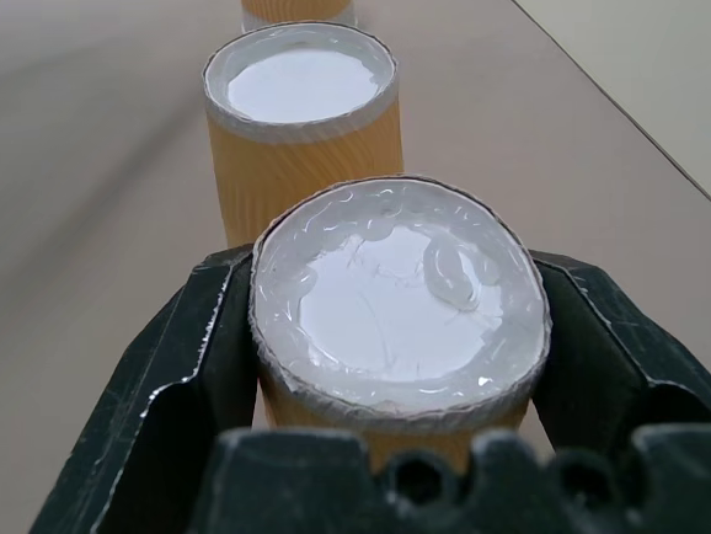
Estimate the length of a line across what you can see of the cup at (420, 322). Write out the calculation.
Real span ≈ 4.6 cm
Endpoints: (250, 320), (550, 325)
Span in pixels = sqrt((550 - 250)^2 + (325 - 320)^2) = 300 px
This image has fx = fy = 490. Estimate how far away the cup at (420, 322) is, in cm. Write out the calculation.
Distance from the camera = focal length * real span / span in pixels = 490 * 4.6 / 300 = 7.5 cm
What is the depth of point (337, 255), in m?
0.085
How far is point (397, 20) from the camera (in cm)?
32.7
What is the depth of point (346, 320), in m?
0.076
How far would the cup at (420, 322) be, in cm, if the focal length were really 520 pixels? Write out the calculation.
Distance from the camera = focal length * real span / span in pixels = 520 * 4.6 / 300 = 8.0 cm
